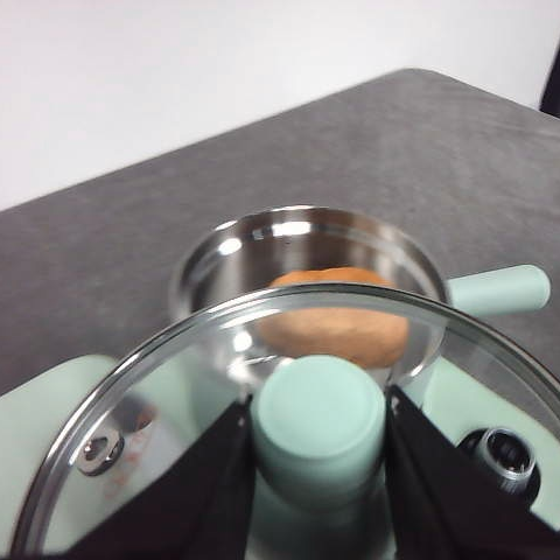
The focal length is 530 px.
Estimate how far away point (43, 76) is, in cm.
53.2
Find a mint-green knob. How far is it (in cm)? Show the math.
Position in the image: (319, 408)
Edges: (319, 356), (319, 508)
Size in pixels = 508 - 356 = 152 px
Actual size ≈ 3.2 cm
Distance from the camera = focal length * actual size / size in pixels = 530 * 3.2 / 152 = 11.2 cm
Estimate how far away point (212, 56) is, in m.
0.653
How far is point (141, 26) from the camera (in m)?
0.573
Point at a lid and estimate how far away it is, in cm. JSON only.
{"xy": [259, 344], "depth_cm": 19.4}
